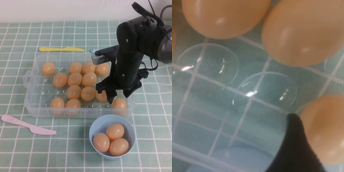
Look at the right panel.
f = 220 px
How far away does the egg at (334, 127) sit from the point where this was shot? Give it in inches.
5.1 in
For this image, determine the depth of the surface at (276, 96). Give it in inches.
6.7 in
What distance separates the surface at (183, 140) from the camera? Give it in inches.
7.4 in
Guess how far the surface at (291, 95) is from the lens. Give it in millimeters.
169 mm
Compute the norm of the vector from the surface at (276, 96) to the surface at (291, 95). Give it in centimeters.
1.2 cm
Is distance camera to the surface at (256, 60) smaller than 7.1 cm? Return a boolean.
False
